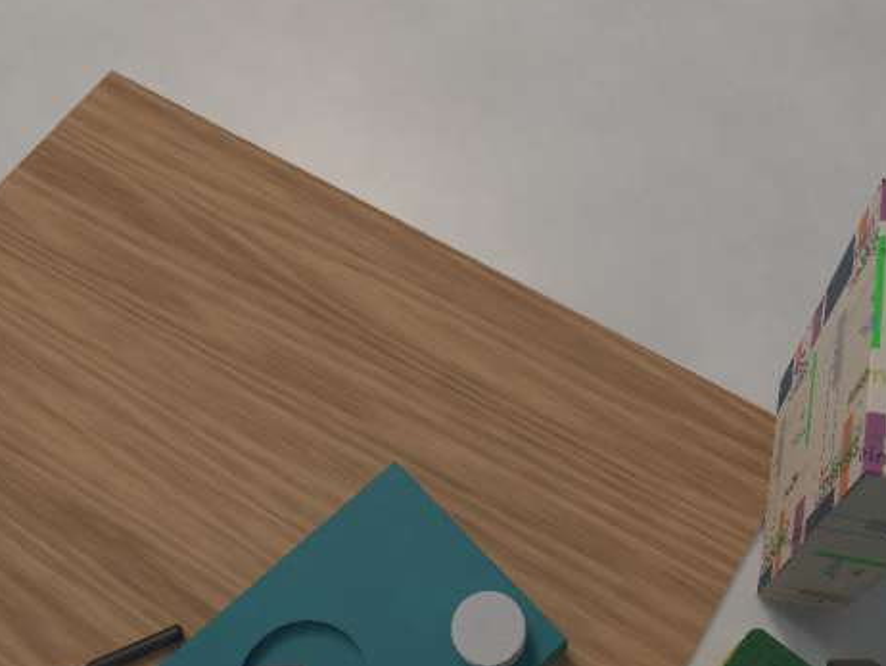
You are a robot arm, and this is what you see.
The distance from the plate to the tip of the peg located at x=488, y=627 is 1.2 centimetres.
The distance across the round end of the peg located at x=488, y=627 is 2.2 centimetres.
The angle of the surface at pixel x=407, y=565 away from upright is 90°.
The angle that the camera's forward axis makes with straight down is 29°.
